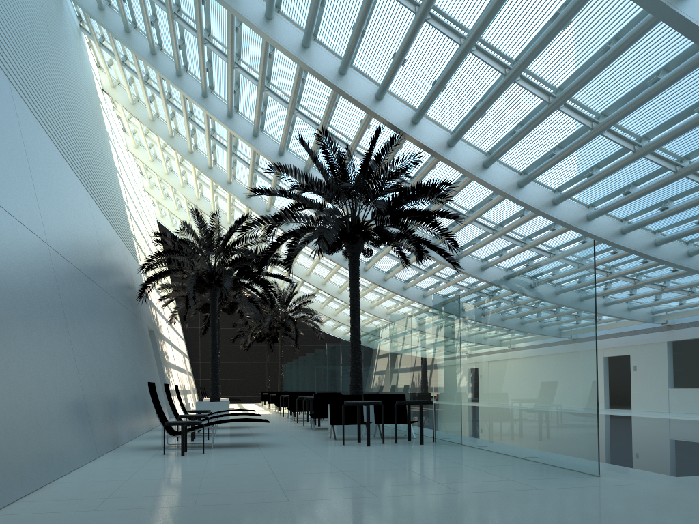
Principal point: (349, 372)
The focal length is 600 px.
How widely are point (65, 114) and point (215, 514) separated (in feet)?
40.1

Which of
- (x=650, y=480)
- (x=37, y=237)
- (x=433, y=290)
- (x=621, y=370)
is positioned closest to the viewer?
(x=650, y=480)

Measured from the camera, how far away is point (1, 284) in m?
6.44

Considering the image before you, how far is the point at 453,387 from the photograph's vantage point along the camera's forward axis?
10.4 meters

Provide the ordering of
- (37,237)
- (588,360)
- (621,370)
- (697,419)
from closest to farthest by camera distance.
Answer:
(588,360), (37,237), (697,419), (621,370)

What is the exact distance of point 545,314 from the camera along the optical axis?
25.2 feet

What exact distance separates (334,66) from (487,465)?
9853mm

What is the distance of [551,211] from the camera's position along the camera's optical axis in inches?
553

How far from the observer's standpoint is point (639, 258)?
16749 mm

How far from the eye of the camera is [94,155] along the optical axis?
16.7 m

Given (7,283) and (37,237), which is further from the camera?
(37,237)

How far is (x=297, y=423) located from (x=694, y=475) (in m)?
11.9

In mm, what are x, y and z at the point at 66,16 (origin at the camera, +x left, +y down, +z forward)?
(8395, -10587, 17657)

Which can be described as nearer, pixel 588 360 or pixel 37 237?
pixel 588 360

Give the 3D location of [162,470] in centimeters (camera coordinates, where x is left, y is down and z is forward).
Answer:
(235, 123, 749)

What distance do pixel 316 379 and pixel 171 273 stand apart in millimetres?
8234

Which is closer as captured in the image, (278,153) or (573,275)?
(573,275)

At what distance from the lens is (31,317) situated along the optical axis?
23.8 feet

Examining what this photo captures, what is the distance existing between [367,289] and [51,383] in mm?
22221

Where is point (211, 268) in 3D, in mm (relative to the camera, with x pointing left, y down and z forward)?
(4335, -3286, 18758)

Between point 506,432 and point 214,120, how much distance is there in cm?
1689

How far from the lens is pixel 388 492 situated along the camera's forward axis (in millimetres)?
5720

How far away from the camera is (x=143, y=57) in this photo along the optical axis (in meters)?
18.2
